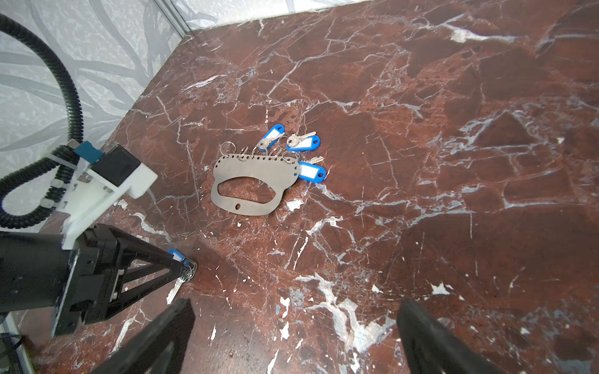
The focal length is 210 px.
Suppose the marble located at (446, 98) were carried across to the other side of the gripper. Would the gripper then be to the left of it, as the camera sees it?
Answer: no
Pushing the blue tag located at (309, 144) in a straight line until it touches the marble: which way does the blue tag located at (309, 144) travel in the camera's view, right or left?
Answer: right
